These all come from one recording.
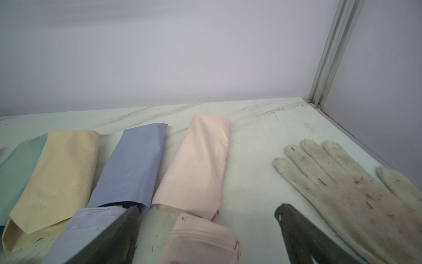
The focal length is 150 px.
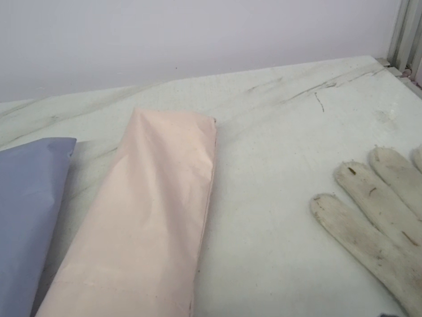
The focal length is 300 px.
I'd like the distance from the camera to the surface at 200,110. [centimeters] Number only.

33.4

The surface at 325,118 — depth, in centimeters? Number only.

30.5

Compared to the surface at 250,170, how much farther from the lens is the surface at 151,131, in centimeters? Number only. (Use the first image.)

4.7

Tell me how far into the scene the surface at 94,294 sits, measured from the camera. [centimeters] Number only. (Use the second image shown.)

16.9

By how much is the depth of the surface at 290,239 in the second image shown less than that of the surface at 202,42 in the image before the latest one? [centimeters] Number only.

17.4

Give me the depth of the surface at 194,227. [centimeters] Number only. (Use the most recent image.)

20.4

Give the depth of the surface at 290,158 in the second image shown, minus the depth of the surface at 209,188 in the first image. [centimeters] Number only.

7.1

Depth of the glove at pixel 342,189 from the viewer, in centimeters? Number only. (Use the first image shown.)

19.2

